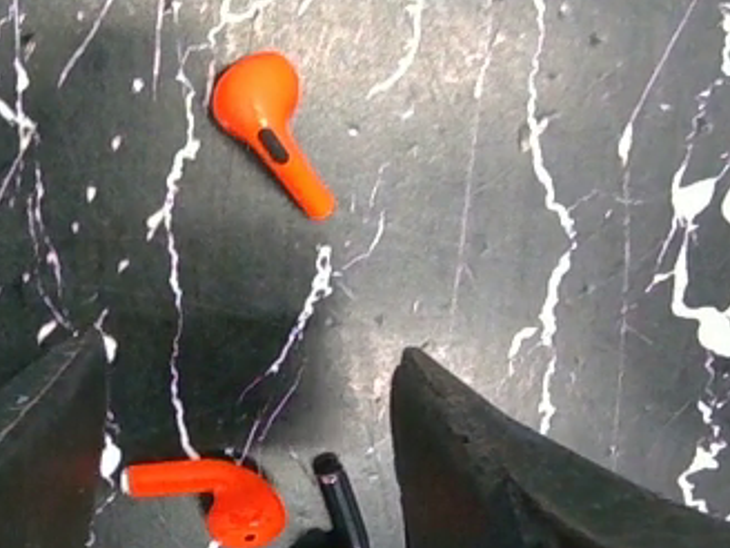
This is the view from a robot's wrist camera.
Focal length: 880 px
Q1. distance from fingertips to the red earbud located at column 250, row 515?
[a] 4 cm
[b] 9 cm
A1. [a] 4 cm

